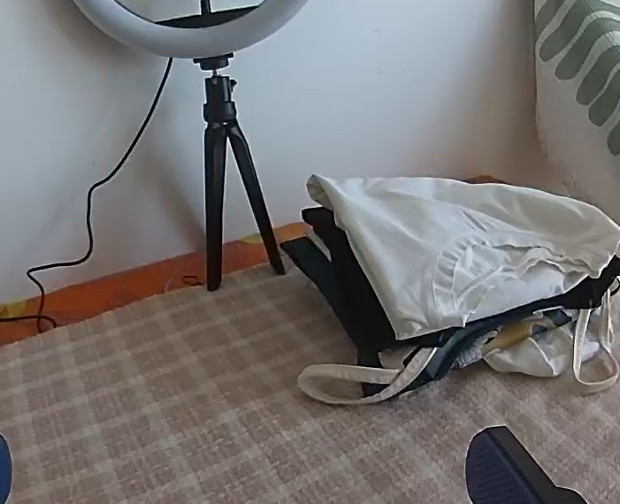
the spot at <457, 60> depth value ... 29in
the spot at <118, 42> depth (from camera) ... 19in
the spot at <428, 11> or the spot at <486, 303> farther away ... the spot at <428, 11>
far object the spot at <220, 224> vs the spot at <60, 382> ... the spot at <220, 224>
the spot at <40, 95> distance to camera ... 18in
